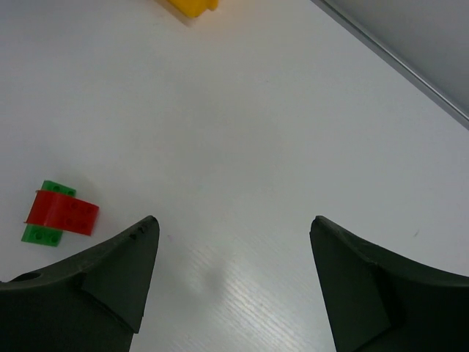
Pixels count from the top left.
At what distance from the camera does the blocky dark red lego appear?
A) 26cm B) 54cm C) 37cm D) 77cm

A

The blocky dark red lego width?
A) 5cm B) 3cm

B

